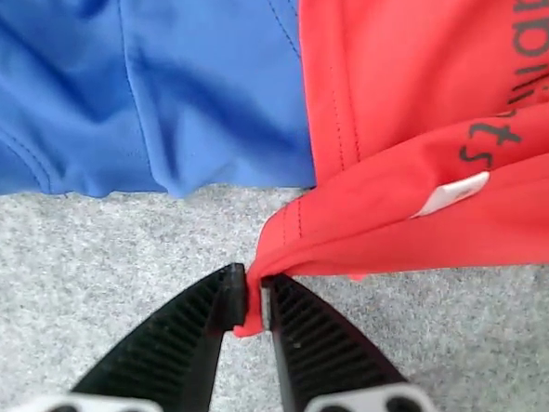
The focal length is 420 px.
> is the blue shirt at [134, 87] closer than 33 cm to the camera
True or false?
true
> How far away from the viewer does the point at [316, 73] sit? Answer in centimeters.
14.4 cm
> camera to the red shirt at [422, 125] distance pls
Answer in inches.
5.9 in
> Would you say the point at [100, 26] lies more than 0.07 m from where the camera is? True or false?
true
